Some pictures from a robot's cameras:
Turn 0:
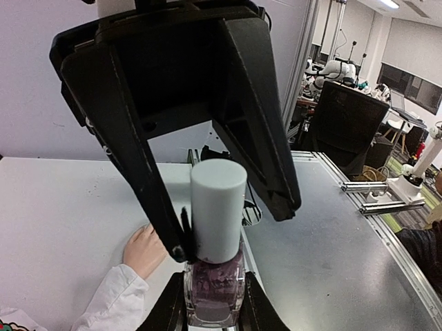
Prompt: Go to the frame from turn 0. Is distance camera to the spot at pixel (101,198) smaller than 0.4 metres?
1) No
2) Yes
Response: 1

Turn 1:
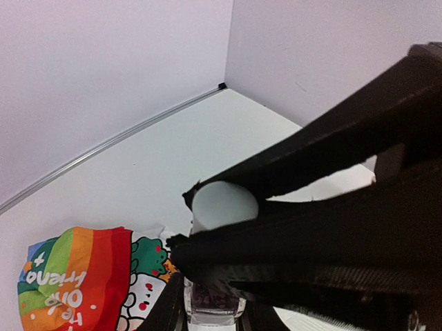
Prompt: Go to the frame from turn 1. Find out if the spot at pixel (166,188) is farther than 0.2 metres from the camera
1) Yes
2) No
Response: 1

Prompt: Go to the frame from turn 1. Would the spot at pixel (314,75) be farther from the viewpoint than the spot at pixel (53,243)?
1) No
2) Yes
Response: 2

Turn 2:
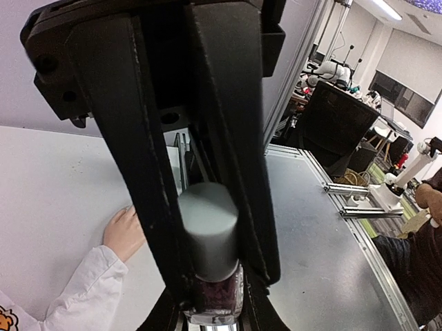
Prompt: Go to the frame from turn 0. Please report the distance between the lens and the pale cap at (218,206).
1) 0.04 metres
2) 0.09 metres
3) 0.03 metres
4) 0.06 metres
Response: 4

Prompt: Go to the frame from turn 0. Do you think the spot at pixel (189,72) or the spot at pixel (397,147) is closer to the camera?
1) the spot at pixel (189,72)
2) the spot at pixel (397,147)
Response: 1

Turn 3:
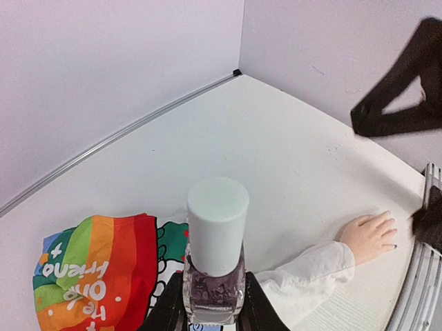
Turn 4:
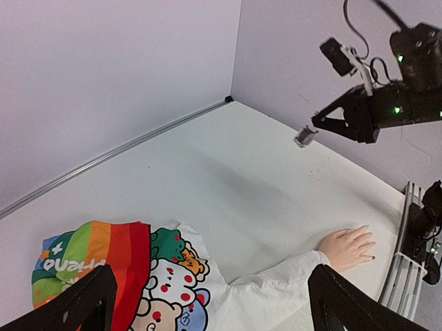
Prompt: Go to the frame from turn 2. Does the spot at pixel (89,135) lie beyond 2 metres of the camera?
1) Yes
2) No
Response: 2

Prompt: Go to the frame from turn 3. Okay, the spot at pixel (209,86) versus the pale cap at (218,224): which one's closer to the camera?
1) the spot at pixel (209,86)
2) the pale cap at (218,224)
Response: 2

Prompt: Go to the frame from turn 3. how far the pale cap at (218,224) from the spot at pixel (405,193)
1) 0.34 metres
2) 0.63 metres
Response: 2

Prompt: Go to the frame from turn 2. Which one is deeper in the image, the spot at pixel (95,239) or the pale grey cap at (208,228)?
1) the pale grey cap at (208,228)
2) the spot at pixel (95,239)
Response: 2

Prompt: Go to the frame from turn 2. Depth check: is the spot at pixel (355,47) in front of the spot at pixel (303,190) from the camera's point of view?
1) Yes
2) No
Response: 2

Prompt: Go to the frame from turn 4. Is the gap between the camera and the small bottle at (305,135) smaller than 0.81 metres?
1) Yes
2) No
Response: 1

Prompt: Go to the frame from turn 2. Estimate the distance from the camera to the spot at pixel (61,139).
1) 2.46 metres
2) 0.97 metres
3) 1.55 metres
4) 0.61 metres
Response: 4

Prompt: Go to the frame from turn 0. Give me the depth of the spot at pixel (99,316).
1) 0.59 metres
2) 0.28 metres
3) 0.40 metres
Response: 2

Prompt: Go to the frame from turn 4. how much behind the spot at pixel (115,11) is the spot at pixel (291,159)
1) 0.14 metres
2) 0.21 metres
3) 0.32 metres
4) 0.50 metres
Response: 2

